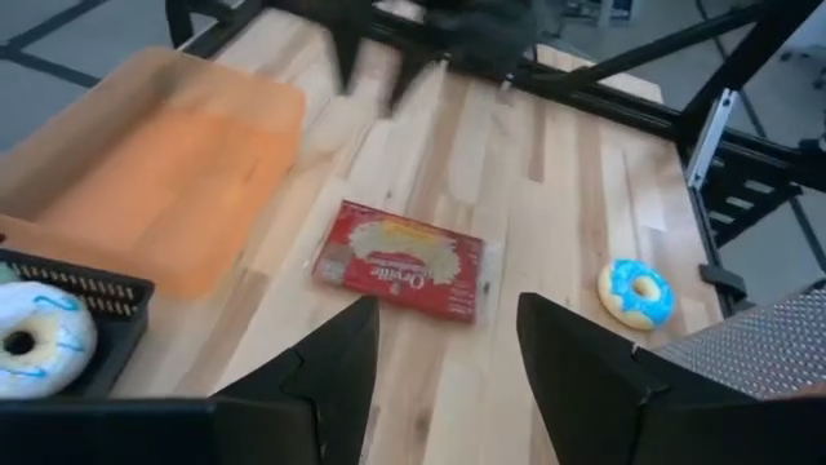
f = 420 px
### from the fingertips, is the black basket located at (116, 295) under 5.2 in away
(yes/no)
No

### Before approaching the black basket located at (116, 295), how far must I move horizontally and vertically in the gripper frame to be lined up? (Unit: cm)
Shift 24.2 cm to the left and 9.7 cm down.

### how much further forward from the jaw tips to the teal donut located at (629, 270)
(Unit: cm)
33.0 cm or so.

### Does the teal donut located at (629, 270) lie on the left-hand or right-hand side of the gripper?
Should be right.

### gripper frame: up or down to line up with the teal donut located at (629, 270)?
For pointing at the teal donut located at (629, 270), the required vertical shift in gripper coordinates is down.

